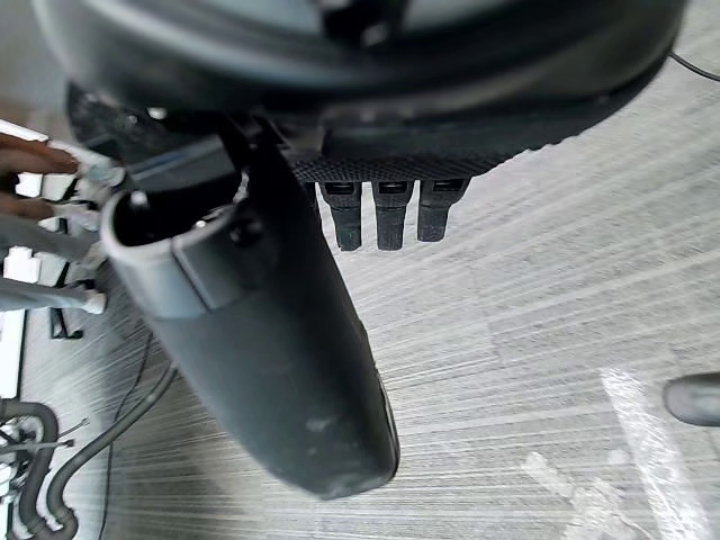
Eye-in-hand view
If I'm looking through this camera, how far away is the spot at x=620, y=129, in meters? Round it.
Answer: 0.56
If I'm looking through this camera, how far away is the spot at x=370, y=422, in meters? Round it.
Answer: 0.08
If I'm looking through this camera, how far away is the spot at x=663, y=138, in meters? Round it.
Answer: 0.53
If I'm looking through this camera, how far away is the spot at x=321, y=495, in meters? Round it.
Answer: 0.08
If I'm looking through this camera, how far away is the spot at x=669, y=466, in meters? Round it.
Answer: 0.47
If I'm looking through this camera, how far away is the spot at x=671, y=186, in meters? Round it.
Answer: 0.51
